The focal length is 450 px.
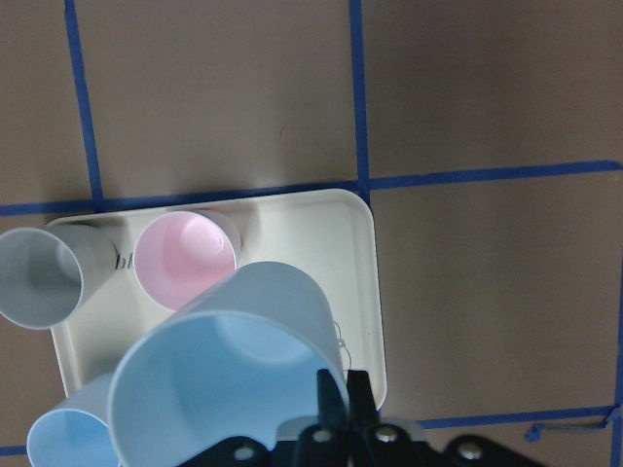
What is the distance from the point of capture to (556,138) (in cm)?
41.9

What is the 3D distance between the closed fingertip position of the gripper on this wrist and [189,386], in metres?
0.066

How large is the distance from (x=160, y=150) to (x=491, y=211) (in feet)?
1.039

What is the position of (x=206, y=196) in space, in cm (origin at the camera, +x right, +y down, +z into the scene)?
(-10.2, -3.5, 42.1)

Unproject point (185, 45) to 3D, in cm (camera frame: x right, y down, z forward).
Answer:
(-11.7, -16.9, 40.5)

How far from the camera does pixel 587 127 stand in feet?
1.370

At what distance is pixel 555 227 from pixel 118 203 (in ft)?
1.359

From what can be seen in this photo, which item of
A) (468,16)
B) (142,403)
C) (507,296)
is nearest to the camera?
(142,403)

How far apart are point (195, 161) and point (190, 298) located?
0.127 m

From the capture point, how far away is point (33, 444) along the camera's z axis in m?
0.354

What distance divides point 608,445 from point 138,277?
48.8 cm

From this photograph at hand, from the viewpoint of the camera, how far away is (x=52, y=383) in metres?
0.439

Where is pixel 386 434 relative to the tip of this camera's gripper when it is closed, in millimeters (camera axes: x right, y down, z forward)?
(6, -8, -48)

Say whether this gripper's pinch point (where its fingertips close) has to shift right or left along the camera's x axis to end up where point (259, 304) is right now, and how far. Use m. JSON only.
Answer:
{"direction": "left", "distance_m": 0.030}

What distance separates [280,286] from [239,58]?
29.8 centimetres

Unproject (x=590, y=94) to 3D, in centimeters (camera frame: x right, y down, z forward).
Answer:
(25.4, -12.8, 41.4)

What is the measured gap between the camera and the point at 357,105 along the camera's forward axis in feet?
1.351

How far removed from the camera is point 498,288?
0.440m

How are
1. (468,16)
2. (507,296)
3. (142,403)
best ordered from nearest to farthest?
(142,403) < (468,16) < (507,296)

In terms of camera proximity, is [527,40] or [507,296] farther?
[507,296]

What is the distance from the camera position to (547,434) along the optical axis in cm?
45.8

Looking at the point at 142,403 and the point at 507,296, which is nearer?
the point at 142,403

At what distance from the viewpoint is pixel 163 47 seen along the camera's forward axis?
40.5 cm

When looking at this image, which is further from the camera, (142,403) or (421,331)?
(421,331)

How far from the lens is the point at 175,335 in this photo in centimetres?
17.8

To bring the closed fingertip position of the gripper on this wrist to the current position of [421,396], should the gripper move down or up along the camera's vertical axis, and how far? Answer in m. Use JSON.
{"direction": "down", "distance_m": 0.107}

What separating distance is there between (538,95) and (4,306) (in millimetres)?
497
